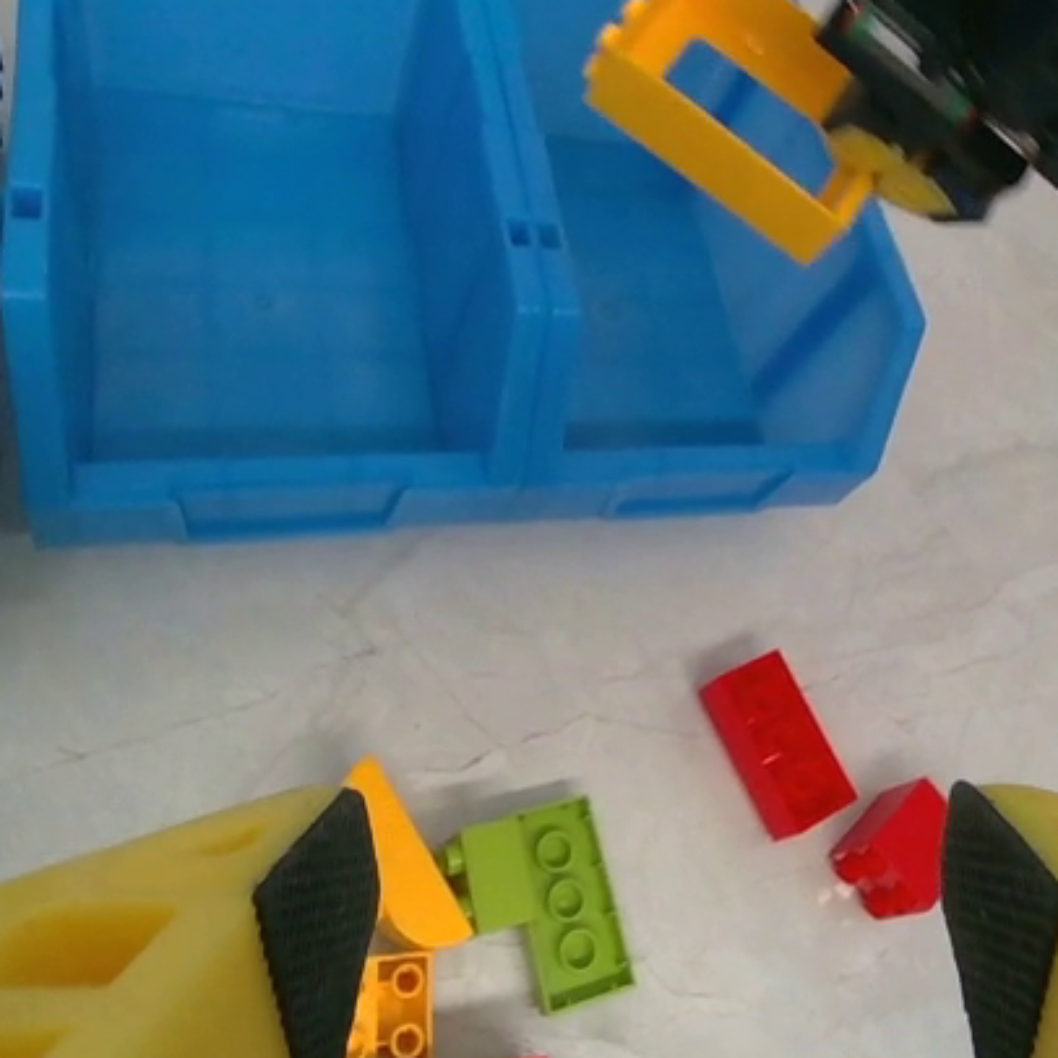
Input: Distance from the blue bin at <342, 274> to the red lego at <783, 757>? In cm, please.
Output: Close to 27 cm.
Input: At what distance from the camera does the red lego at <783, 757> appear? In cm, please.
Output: Estimated at 38 cm.
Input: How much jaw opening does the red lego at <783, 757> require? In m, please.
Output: Close to 0.03 m.
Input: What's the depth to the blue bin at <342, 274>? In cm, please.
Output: The depth is 44 cm.
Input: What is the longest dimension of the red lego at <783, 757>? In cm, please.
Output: close to 6 cm
